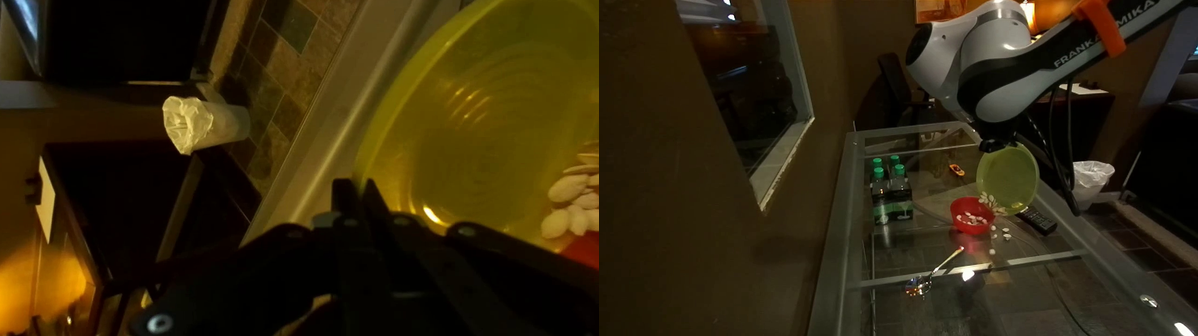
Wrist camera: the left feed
Q: Taking the yellow plate located at (476, 110) as the reference, how far behind it is the white bin located at (204, 123) in depth? Give it in cm. Just the number.
A: 144
Q: Is the spot at pixel (56, 259) or is the spot at pixel (236, 31) the farther one from the camera?
A: spot at pixel (236, 31)
Q: Between the spot at pixel (575, 80) and the yellow plate located at (476, 110), what's the distance? Give it in cm. Just the number.
A: 5
Q: Please report the distance between the lens and the spot at pixel (187, 141). Give it in cm. Just the number.
A: 163
Q: Which is nearer to the camera, would you say: the spot at pixel (79, 254) or the spot at pixel (575, 80)?
A: spot at pixel (575, 80)
Q: How far into the scene is the spot at pixel (144, 97), counting from the camera? Give it in cm. Just the number.
A: 169
Q: For this image, determine the depth of the spot at pixel (494, 158). Give it in cm. Just the number.
A: 21
Q: distance from the white bin located at (204, 123) to the spot at pixel (187, 141)? Give it in cm. Just the number.
A: 10
